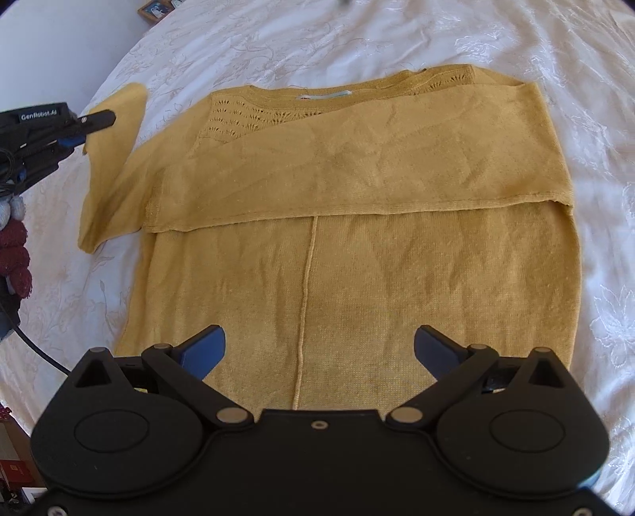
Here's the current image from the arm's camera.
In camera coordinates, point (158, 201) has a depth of 27.1 centimetres.
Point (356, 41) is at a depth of 27.9 centimetres.
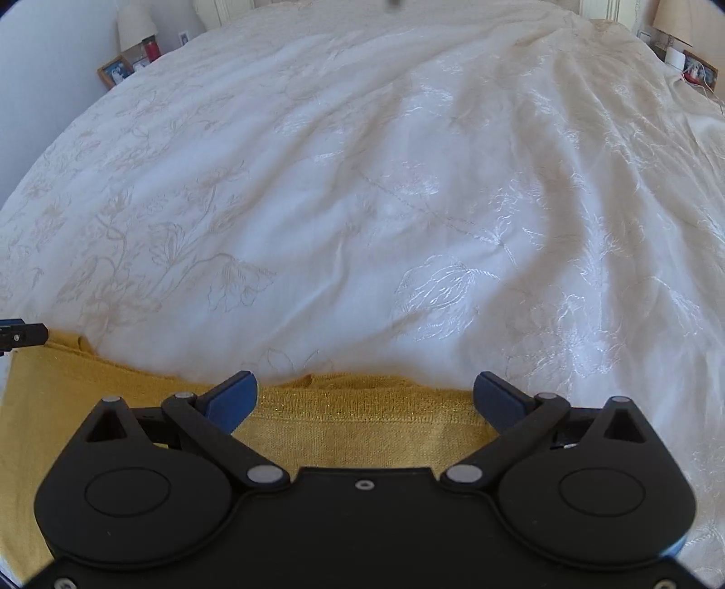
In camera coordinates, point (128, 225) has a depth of 25.6 centimetres.
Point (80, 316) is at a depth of 20.3 centimetres.
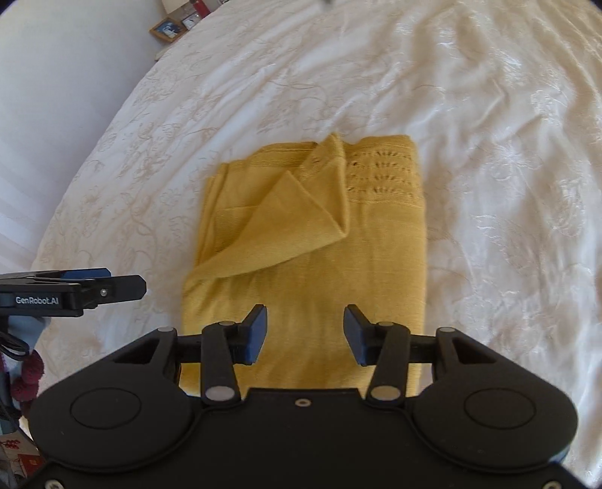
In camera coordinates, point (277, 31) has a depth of 43.8 centimetres.
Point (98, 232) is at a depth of 36.4 centimetres.
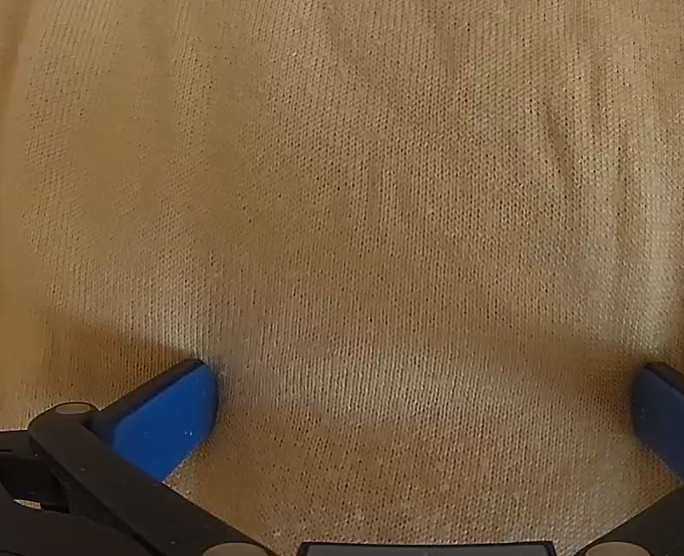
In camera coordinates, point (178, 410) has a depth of 10.9 centimetres.
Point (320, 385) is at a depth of 12.0 centimetres.
